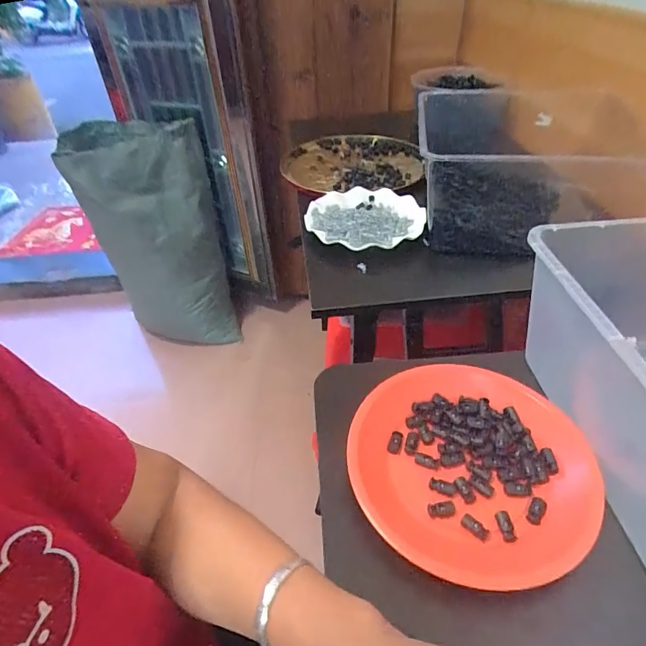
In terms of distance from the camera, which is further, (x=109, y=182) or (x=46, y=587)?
(x=109, y=182)

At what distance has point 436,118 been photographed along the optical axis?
2.872ft

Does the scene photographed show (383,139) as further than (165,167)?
No

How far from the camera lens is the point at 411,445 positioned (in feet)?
1.26

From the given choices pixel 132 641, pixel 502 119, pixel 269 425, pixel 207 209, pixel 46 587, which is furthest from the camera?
pixel 269 425

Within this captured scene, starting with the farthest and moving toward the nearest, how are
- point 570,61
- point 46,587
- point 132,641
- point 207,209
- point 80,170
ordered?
point 207,209, point 80,170, point 570,61, point 132,641, point 46,587

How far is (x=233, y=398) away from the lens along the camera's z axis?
176.8 cm

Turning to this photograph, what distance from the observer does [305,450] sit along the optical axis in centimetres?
176.4

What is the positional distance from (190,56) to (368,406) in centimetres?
110.5

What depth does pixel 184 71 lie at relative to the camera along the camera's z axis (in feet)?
3.73

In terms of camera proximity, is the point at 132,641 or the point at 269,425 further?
the point at 269,425

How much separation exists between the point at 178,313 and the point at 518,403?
1.31 m

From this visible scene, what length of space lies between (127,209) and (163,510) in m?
1.11

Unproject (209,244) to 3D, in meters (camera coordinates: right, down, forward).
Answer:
(-0.393, -0.271, 1.486)

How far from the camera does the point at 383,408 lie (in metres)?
0.40

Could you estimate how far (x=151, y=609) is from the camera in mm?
288

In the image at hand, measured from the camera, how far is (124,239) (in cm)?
127.7

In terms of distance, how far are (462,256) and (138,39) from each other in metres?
1.04

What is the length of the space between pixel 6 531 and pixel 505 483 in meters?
0.34

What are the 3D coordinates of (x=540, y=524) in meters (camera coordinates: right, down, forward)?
(0.168, 0.156, 0.331)

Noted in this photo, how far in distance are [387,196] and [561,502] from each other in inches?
20.71

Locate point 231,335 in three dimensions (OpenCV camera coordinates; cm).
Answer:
(-35.0, 4.6, 164.3)

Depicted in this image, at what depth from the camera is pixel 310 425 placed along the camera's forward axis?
1.77 m
